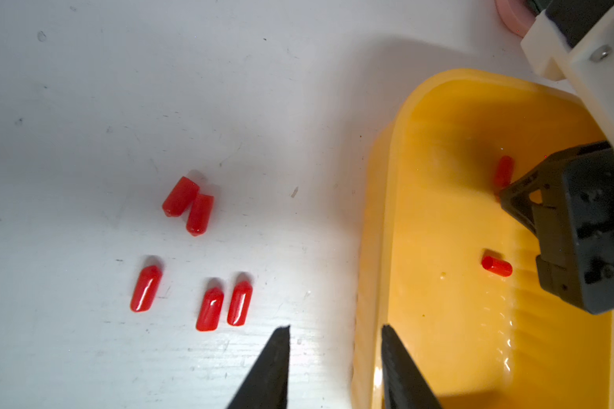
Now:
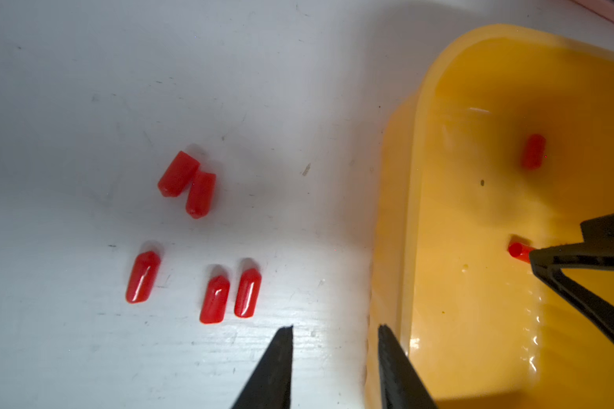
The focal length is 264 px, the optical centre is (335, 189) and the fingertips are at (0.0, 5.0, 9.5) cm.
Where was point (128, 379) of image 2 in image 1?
[129, 382]
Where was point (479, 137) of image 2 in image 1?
[452, 158]
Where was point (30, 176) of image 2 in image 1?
[49, 198]
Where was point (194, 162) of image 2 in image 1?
[194, 186]
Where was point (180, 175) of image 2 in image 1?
[182, 197]
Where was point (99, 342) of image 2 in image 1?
[104, 347]
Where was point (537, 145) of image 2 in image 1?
[507, 166]
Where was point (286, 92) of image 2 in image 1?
[277, 124]
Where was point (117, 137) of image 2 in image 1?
[127, 164]
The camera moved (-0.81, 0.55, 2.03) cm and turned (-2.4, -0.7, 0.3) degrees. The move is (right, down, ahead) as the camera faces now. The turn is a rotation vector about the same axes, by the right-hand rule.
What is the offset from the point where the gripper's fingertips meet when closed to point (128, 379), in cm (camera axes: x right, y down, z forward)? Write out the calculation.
Same point in image 1: (129, 382)
Lens distortion: small
Corrected for the turn = (129, 382) rotated by (2.4, 0.7, -0.3) degrees = (141, 365)
Shift in y = 365 - 379 = -14 px
Pixels from centre = 365 - 189 = 176 px
Depth = (focal length · move down - pixels from centre · move ahead) / shift = (264 · 0.55 - 176 · 2.03) / (-14) = (145.2 - 357.28) / (-14) = -212.08 / (-14) = 15.1 cm
Right of the camera ≈ -11.9 cm
Down from the camera ≈ 10.3 cm
From the fingertips = (right, down, depth) - fingertips = (-11.9, 10.3, 15.1) - (0.0, 5.0, 9.5) = (-11.9, 5.3, 5.6) cm
Between the fingers? no
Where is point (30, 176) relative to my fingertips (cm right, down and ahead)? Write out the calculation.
Same point in image 1: (49, 198)
Lens distortion: small
Corrected for the turn = (49, 198) rotated by (2.4, 0.7, -0.3) degrees = (56, 188)
Shift in x = 56 - 30 = 26 px
Pixels from centre = 56 - 335 = -279 px
Depth = (focal length · move right - pixels from centre · move ahead) / shift = (264 · (-0.81) - (-279) · 2.03) / 26 = (-213.84 - (-566.37)) / 26 = 352.53 / 26 = 13.6 cm
Right of the camera = (x - centre x) · depth / focal length = (30 - 335) · 13.6 / 264 = -15.7 cm
Down from the camera = (y - centre y) · depth / focal length = (176 - 189) · 13.6 / 264 = -0.7 cm
From the fingertips = (right, down, depth) - fingertips = (-15.7, -0.7, 13.6) - (0.0, 5.0, 9.5) = (-15.7, -5.7, 4.1) cm
Between the fingers? no
